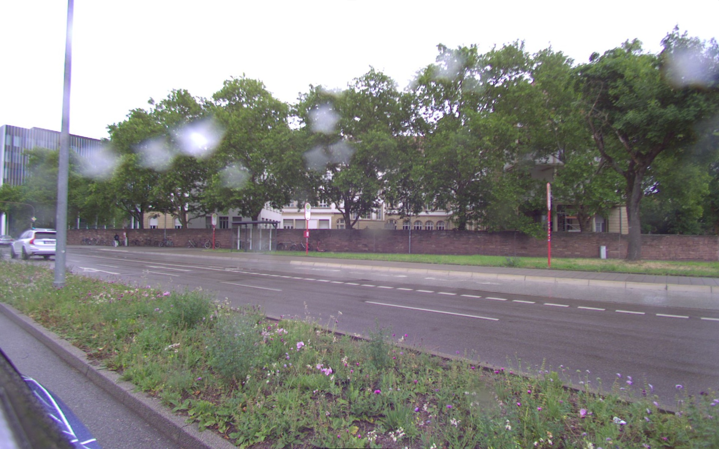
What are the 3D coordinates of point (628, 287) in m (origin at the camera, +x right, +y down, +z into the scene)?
(8.56, 1.95, 11.66)

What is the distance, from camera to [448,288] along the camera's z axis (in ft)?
38.9

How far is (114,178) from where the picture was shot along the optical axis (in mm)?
41880

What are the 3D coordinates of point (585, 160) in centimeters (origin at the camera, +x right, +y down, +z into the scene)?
(1818, -480, 2929)

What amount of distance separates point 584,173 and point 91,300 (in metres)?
35.6

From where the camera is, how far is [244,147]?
35.9m

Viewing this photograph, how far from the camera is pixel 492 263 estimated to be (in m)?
17.8

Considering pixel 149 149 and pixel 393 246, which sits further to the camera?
pixel 149 149

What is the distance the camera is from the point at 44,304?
6692 millimetres

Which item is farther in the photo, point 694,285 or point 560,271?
point 560,271

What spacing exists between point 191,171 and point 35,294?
32291 mm

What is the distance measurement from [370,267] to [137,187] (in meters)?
30.2

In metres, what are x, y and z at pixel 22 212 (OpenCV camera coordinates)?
(-51.49, -1.62, 58.10)

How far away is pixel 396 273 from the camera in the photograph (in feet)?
55.3

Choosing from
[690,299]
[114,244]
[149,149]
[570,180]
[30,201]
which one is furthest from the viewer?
[30,201]

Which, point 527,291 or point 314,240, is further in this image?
point 314,240

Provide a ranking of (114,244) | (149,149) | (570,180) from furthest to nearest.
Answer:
1. (114,244)
2. (149,149)
3. (570,180)

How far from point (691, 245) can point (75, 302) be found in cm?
4436

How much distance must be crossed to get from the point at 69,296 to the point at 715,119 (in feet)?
69.8

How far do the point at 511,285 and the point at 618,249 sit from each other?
27376mm

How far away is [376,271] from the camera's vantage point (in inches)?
702

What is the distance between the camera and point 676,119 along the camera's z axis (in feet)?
48.3

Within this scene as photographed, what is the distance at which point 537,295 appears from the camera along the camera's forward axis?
1063cm
